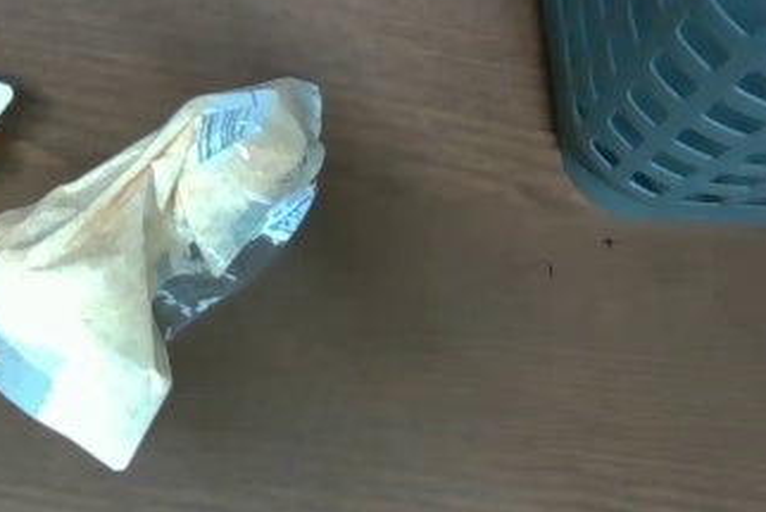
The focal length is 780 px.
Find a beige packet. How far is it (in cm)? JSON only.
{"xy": [93, 267], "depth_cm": 31.6}
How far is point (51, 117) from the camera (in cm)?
40.2
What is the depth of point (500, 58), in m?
0.440
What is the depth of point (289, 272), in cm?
38.7
